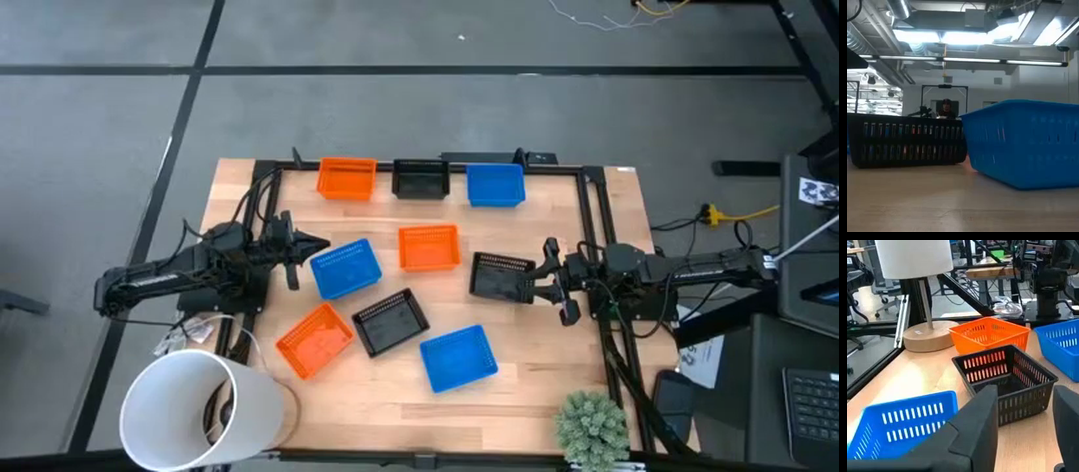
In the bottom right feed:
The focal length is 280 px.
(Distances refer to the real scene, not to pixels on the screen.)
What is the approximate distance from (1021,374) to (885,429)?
21.9 cm

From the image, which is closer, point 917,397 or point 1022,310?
point 917,397

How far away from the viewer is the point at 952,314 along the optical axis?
85.0 cm

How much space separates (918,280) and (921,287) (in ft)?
0.067

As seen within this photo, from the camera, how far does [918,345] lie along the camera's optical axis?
66.8 centimetres

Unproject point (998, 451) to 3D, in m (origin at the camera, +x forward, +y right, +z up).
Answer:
(0.327, 0.042, -0.112)

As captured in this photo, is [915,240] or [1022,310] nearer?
[915,240]

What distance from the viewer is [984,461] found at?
2.68 inches

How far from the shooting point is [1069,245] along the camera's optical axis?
0.526m

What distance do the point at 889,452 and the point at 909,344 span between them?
1.169 ft

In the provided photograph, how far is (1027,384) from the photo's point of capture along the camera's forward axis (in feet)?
1.437

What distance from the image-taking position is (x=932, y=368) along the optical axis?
576 mm

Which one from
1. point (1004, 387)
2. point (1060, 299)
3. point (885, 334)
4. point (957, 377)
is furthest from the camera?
point (885, 334)

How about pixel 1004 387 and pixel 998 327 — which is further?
pixel 998 327

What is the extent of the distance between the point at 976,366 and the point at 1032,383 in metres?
0.100

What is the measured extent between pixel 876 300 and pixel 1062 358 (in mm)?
3896

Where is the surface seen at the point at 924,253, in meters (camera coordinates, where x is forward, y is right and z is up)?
(0.597, -0.077, 0.214)

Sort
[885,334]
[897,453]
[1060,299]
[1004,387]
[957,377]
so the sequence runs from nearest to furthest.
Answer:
[897,453]
[1004,387]
[957,377]
[1060,299]
[885,334]

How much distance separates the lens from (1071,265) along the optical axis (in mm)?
544

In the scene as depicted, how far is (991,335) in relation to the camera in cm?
61.4

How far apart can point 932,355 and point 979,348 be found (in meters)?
0.175

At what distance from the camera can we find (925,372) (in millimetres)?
568

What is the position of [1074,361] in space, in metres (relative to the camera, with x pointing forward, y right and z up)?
(0.424, 0.178, -0.009)
